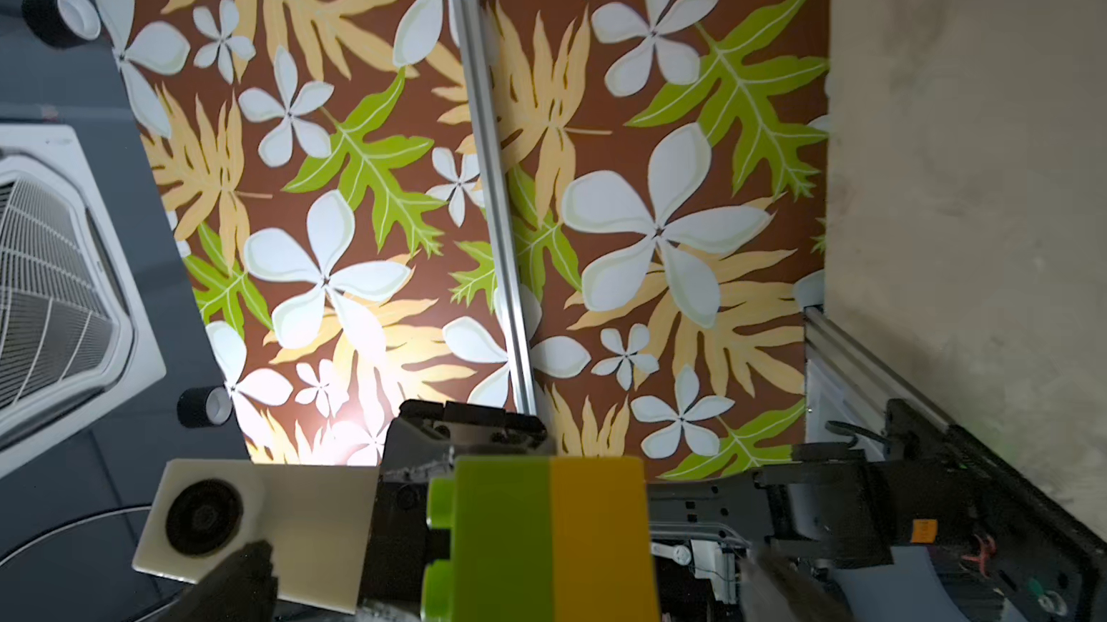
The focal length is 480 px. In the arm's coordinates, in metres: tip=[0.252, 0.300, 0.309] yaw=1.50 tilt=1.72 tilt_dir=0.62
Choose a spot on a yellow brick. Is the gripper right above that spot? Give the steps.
Yellow brick: pixel (603, 554)
Going straight down, the gripper lands at: (502, 573)
Gap right in the image: about 0.001 m
Gap up in the image: about -0.004 m
Image right, in the arm's axes = (cos(yaw), sin(yaw)) = (cos(1.50), sin(1.50)) = (0.071, 0.997)
Image up, in the arm's axes = (-sin(yaw), cos(yaw)) = (-0.997, 0.071)
Move = gap right * image right + gap up * image up = 0.001 * (0.071, 0.997) + (-0.004) * (-0.997, 0.071) = (0.004, 0.001) m
Goal = tip + move = (0.252, 0.300) + (0.004, 0.001) = (0.256, 0.301) m
Distance to move = sqrt(0.004^2 + 0.001^2) = 0.004 m
Lined up (within 0.02 m)? 0.004 < 0.02, so yes
